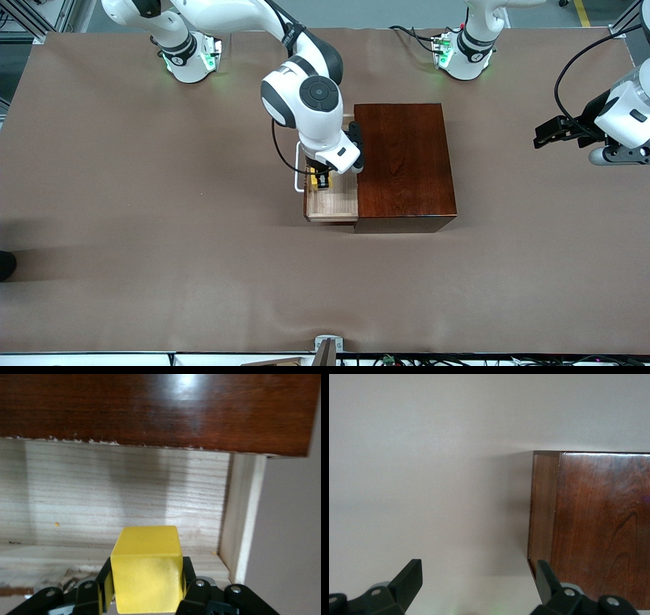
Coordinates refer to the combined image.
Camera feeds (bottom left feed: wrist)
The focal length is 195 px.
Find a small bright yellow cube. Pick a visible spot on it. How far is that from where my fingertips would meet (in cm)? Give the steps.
Where the fingertips would meet: at (148, 566), depth ≈ 16.4 cm
Small bright yellow cube: at (147, 570), depth ≈ 13.4 cm
Ahead = object depth − fingertip depth = 13.4 − 16.4 = -3.0 cm
Right of the fingertips ≈ 0.1 cm
Down from the fingertips ≈ -0.8 cm
Straight-line distance = √(ahead² + right² + down²) = √((-3.0)² + 0.1² + (-0.8)²) = 3.1 cm
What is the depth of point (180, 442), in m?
0.138
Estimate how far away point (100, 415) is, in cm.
13.4
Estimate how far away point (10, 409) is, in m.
0.131
